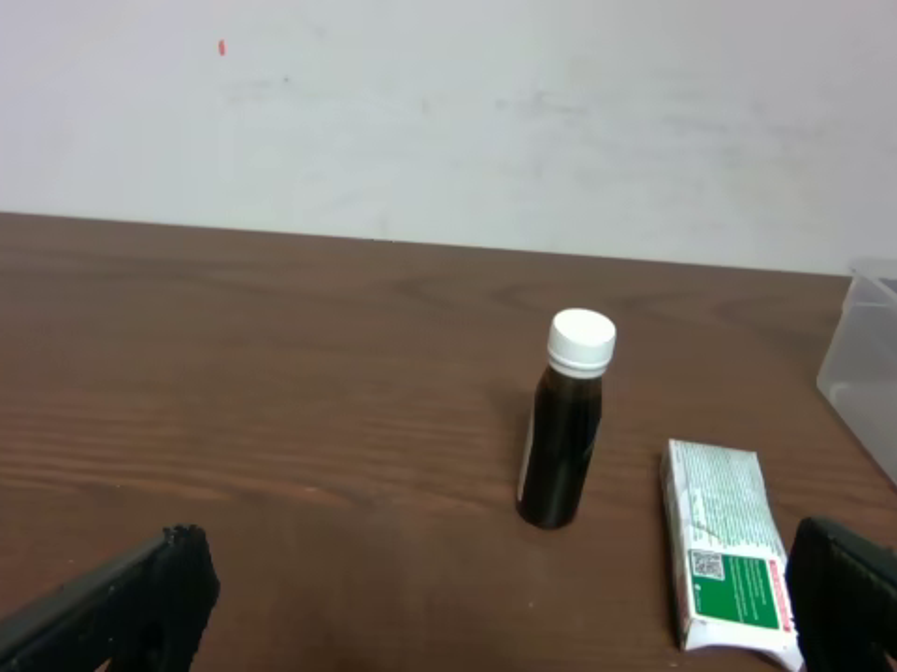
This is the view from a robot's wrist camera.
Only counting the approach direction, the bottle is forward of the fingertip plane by 16.7 cm.
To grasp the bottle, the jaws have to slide right.
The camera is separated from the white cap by 27.1 cm.
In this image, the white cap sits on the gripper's right.
